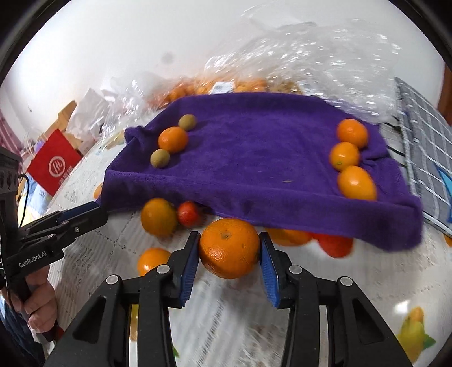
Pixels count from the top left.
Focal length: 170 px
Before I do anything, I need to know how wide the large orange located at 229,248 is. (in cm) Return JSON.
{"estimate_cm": 3.7}
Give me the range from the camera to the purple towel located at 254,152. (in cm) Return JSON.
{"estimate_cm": 19.9}
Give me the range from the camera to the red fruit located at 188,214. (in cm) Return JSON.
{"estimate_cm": 14.2}
